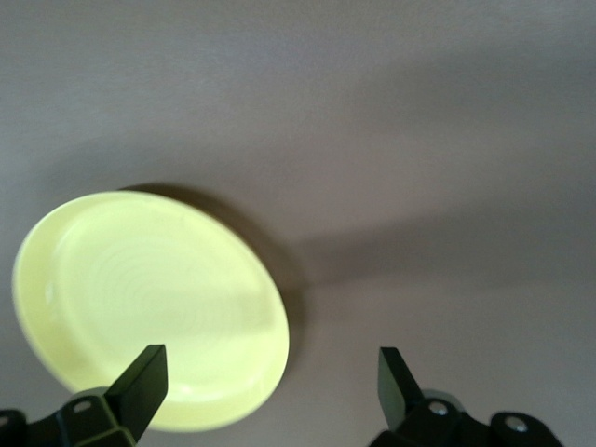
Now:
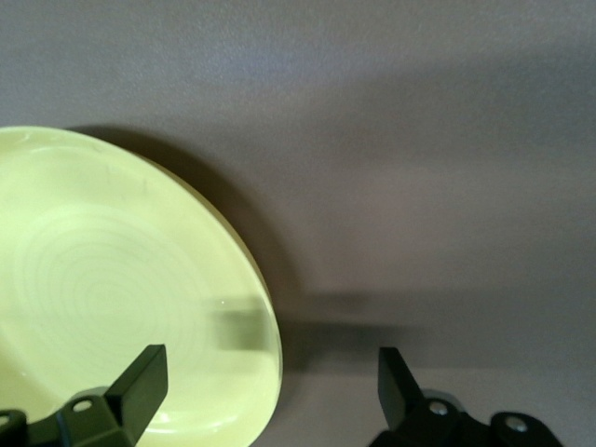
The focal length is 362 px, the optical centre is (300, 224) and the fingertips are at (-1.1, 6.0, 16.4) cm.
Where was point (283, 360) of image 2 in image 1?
[289, 331]
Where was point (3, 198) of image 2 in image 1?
[78, 241]
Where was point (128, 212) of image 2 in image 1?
[171, 240]
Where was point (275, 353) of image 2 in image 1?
[283, 327]
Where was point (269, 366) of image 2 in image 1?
[279, 337]
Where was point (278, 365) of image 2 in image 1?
[287, 335]
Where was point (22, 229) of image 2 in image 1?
[93, 260]
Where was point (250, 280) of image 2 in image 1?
[261, 278]
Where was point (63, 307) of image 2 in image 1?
[125, 312]
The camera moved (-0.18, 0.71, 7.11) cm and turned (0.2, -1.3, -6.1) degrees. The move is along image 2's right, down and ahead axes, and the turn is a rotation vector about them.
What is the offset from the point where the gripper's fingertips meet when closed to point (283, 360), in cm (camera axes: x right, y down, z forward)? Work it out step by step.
In image 1: (289, 331)
Lens distortion: small
Corrected for the turn = (289, 331) rotated by (-0.2, 1.3, 6.1) degrees = (286, 331)
Parallax in y = 331 - 360 = -29 px
Pixels from centre = 331 - 224 = 107 px
Depth = (focal length * move down - pixels from centre * move ahead) / parallax = (362 * 0.71 - 107 * 7.11) / (-29) = (257.02 - 760.77) / (-29) = -503.75 / (-29) = 17.4 cm
Right of the camera = (x - centre x) * depth / focal length = (283 - 300) * 17.4 / 362 = -0.8 cm
Down from the camera = (y - centre y) * depth / focal length = (360 - 224) * 17.4 / 362 = 6.5 cm
From the fingertips = (right, down, depth) - fingertips = (-0.8, 6.5, 17.4) - (-1.1, 6.0, 16.4) = (0.3, 0.5, 1.0) cm
If I closed now, would that point be between the fingertips? maybe
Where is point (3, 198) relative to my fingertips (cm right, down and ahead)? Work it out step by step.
In image 1: (78, 241)
Lens distortion: small
Corrected for the turn = (78, 241) rotated by (-0.2, 1.3, 6.1) degrees = (89, 219)
Parallax in x = 89 - 3 = 86 px
Pixels from centre = 89 - 300 = -211 px
Depth = (focal length * move right - pixels from centre * move ahead) / parallax = (362 * (-0.18) - (-211) * 7.11) / 86 = (-65.16 - (-1500.21)) / 86 = 1435.05 / 86 = 16.7 cm
Right of the camera: about -13.9 cm
Down from the camera: about -1.2 cm
From the fingertips = (right, down, depth) - fingertips = (-13.9, -1.2, 16.7) - (-1.1, 6.0, 16.4) = (-12.8, -7.2, 0.3) cm
If I closed now, would that point be between the fingertips? no
